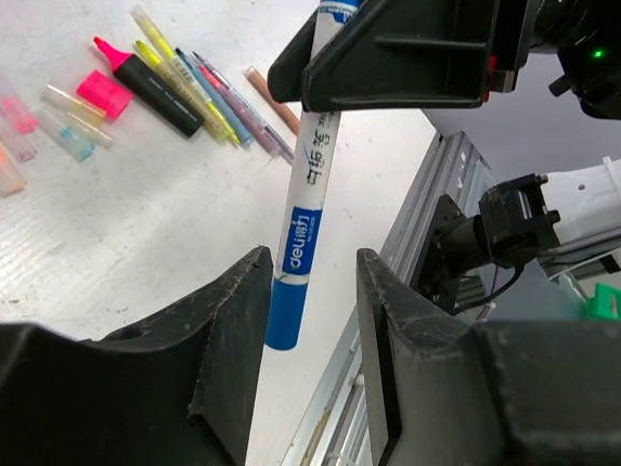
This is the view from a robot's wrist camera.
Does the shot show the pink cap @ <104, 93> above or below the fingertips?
In the shot, the pink cap @ <104, 93> is above the fingertips.

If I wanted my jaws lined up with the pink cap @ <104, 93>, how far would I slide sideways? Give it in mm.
My estimate is 156 millimetres left.

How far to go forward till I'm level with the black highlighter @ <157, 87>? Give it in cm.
About 20.5 centimetres.

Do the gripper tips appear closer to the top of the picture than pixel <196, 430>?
Yes.

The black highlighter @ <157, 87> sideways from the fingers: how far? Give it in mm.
Roughly 131 millimetres left.

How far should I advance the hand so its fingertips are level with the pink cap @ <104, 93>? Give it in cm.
About 17.4 centimetres, forward only.

